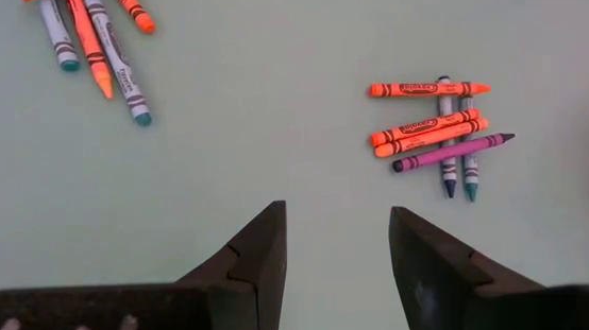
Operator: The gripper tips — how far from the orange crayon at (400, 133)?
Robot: 0.141 m
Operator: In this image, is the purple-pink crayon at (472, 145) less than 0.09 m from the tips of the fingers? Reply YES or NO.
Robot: NO
